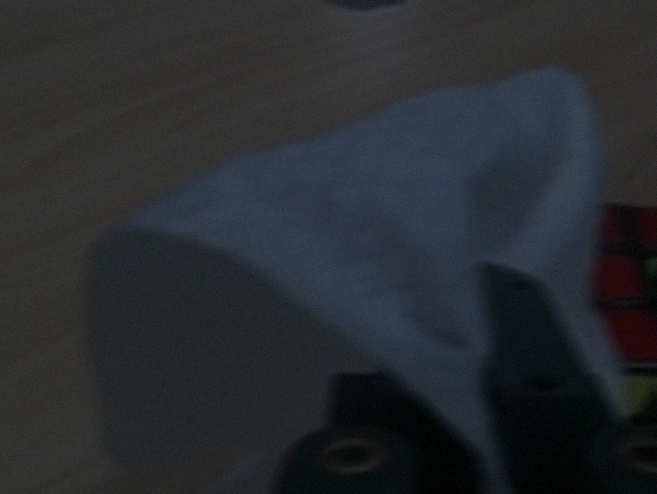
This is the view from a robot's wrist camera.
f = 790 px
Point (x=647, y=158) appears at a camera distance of 31.6 cm.
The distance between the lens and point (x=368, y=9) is 40.9 cm.
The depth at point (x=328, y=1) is 41.5 cm.
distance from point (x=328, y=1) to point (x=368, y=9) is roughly 2.2 cm
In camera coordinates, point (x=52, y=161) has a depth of 29.4 cm.
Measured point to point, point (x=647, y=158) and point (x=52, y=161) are 23.0 cm apart.
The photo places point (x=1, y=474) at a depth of 20.2 cm.
